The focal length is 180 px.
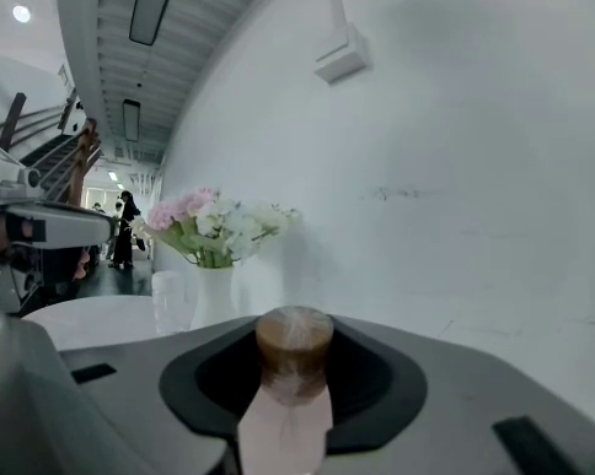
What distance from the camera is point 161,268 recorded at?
213.8 centimetres

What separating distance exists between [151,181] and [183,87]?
4.546 metres

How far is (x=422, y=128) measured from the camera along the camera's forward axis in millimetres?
185

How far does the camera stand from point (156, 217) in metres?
0.207

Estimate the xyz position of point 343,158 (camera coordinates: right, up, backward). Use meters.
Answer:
(0.073, 0.123, -0.271)

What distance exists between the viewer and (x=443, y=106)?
16.2 cm

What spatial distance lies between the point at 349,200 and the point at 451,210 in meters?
0.137

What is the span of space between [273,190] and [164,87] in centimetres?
265.0

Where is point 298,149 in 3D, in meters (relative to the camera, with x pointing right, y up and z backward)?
(0.002, 0.175, -0.341)

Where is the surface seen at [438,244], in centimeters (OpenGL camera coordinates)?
(16.1, -1.1, -18.3)

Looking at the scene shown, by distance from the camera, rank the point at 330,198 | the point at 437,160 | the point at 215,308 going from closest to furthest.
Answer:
1. the point at 437,160
2. the point at 215,308
3. the point at 330,198

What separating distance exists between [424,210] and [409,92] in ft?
0.544

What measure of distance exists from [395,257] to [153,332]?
20.93 inches

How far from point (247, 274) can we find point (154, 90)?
2822 millimetres

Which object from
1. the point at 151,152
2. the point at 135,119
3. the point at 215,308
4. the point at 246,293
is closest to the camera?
the point at 215,308

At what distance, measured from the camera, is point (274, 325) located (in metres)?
0.095

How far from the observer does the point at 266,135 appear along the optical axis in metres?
0.421

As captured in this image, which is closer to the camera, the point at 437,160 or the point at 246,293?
the point at 437,160

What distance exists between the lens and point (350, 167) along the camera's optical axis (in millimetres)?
262

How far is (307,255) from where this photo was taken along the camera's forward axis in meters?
0.326

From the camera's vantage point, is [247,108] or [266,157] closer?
[266,157]

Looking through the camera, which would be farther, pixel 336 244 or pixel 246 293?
pixel 246 293

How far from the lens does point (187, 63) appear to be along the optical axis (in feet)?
4.140
